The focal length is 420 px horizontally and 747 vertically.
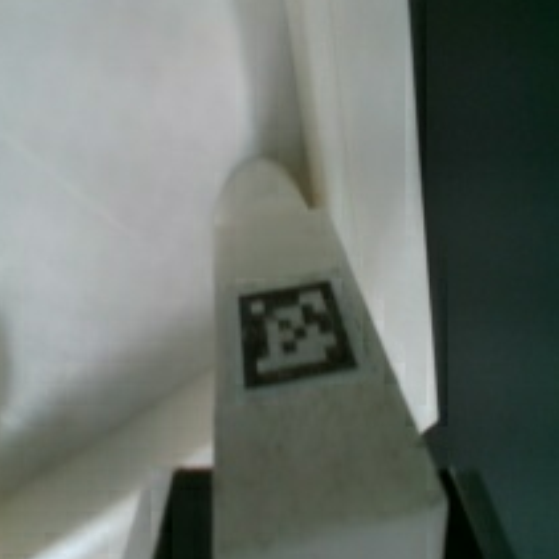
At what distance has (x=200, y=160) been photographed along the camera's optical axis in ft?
0.43

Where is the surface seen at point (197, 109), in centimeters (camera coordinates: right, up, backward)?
(-2.5, 2.9, -12.8)

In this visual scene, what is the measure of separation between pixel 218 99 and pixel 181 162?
1.6 centimetres

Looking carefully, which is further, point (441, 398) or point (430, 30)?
point (441, 398)

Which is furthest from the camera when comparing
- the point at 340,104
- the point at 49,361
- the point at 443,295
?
the point at 443,295

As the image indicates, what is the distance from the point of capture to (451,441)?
17.8 centimetres

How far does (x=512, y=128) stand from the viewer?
0.15m

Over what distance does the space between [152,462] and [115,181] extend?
0.162 ft

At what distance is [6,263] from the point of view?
0.13 m

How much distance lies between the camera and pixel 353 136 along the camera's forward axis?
0.11m

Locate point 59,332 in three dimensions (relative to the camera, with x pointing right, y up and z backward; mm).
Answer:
(-70, -9, -134)

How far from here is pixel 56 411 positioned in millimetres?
139

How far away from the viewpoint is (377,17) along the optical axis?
107 millimetres

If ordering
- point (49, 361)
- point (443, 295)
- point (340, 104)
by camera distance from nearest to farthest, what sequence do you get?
point (340, 104), point (49, 361), point (443, 295)

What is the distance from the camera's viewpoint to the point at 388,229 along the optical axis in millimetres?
121

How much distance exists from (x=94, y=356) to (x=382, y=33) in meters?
0.10

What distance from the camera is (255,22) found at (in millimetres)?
126

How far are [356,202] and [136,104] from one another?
0.07 metres

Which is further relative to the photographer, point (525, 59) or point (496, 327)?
point (496, 327)

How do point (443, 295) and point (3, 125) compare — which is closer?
point (3, 125)

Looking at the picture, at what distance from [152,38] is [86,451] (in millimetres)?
80

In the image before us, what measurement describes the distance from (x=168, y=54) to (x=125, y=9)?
0.01m

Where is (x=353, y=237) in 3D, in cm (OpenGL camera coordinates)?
(2.1, 0.7, -12.0)
